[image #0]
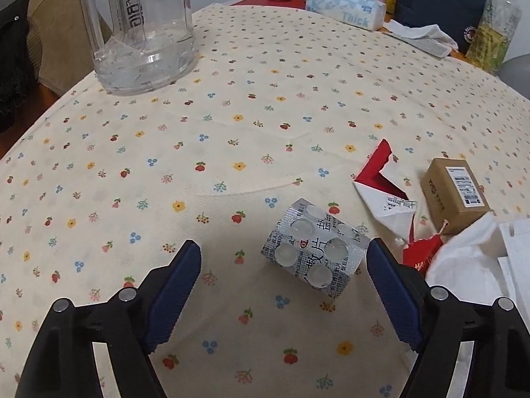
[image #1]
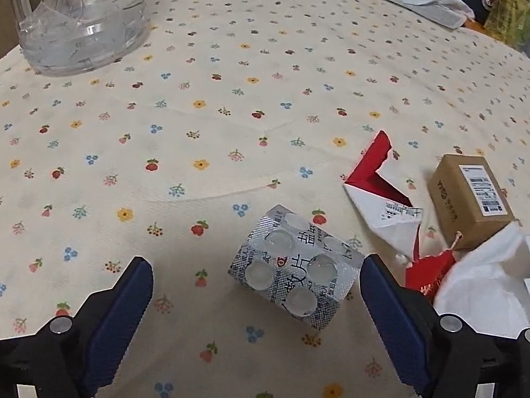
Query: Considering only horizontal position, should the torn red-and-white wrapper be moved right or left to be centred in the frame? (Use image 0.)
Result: left
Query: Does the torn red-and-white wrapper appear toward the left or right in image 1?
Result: right
